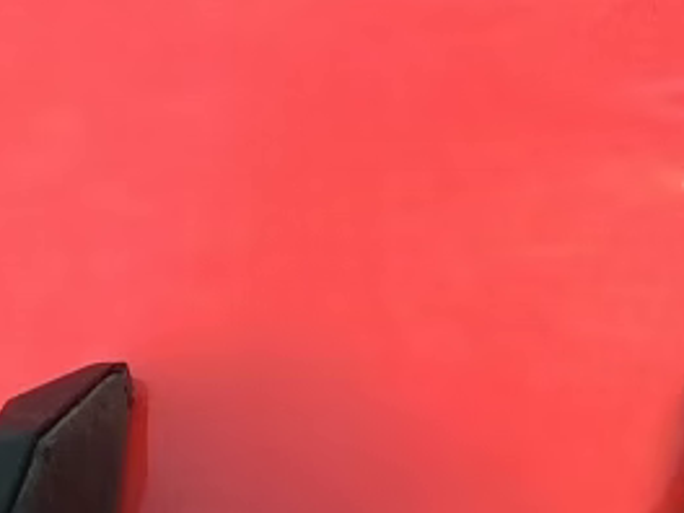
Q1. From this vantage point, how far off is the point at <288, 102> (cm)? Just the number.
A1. 15.0

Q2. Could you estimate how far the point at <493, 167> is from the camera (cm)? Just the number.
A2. 14.4

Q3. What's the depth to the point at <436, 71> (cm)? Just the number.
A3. 15.3

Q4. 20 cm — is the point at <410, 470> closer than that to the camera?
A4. Yes

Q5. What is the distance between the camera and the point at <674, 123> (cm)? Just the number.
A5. 14.5

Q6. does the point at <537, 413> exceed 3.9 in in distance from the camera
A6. Yes

